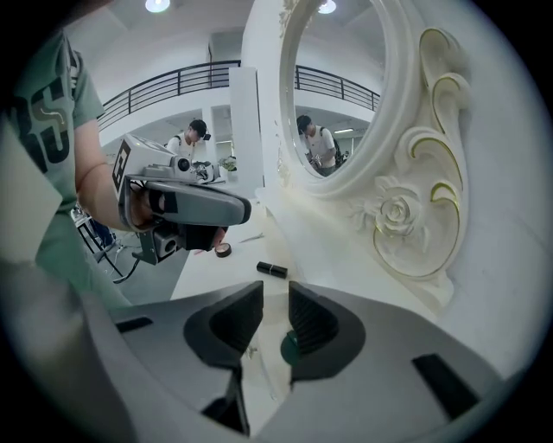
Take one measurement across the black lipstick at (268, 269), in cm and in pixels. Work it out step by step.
Real size ≈ 7.6 cm
Edges: (256, 266), (287, 274)
Apparent size = √((287 - 256)² + (274 - 266)²) = 32 px
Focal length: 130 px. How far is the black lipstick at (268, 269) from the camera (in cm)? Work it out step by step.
Distance = focal length · real size / apparent size = 130 · 7.6 / 32 = 30.9 cm
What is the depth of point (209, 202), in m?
0.097
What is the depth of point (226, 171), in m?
1.491
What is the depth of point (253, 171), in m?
1.226
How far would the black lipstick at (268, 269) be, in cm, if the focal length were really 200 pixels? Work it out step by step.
Distance = focal length · real size / apparent size = 200 · 7.6 / 32 = 47.5 cm
